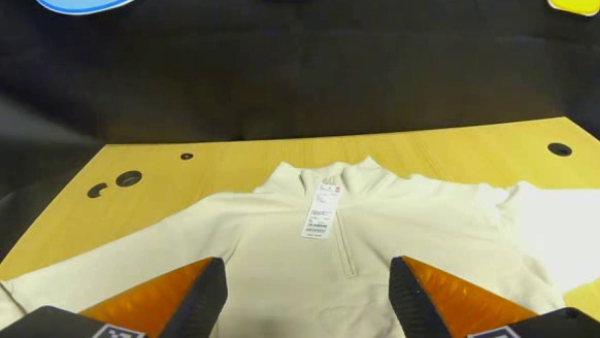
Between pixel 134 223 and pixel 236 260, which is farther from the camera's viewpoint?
pixel 134 223

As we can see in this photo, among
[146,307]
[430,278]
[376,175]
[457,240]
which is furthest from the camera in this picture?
[376,175]

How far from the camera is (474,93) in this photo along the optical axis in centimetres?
52.4

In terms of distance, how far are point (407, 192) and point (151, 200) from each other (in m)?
0.402

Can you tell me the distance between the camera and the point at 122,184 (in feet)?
1.775

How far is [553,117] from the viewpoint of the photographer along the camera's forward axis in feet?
1.854

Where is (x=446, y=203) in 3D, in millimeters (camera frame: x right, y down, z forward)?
(203, 61, 428)

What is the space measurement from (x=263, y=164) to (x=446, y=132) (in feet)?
1.166

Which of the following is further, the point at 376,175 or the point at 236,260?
the point at 376,175

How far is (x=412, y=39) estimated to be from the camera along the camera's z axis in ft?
1.479

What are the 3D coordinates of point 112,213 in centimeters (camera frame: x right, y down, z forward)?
(-30.4, 9.4, 47.7)

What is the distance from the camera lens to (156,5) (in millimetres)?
400

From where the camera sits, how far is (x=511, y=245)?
335 mm

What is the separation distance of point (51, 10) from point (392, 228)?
2.177 ft

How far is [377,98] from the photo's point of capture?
54.8 cm

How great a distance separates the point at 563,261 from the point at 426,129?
396mm

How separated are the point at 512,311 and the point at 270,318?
26.9 centimetres

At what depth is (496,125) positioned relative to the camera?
1.919 ft

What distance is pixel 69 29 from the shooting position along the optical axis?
0.415 m

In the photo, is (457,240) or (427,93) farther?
(427,93)

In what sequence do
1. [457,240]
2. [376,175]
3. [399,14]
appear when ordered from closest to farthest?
[457,240] < [399,14] < [376,175]

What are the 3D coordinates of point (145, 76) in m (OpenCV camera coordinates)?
(-0.271, -0.172, 0.508)

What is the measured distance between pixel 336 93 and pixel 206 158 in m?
0.274
